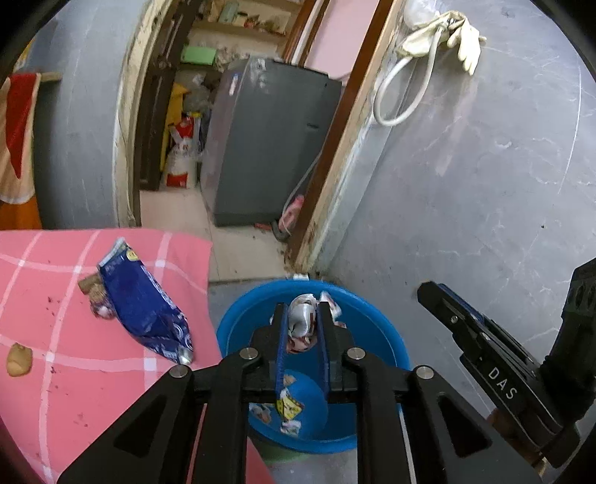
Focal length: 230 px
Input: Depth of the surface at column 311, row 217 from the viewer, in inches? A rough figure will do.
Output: ~35 in.
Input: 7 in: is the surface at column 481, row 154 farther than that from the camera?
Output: Yes.
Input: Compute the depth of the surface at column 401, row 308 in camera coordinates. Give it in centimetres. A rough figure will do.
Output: ~69 cm.
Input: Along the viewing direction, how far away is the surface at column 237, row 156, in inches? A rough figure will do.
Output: ~36 in.
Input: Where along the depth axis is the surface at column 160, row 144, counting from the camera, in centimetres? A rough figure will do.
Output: ~107 cm.
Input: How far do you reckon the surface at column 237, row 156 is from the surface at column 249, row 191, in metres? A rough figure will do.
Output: ~0.20 m.
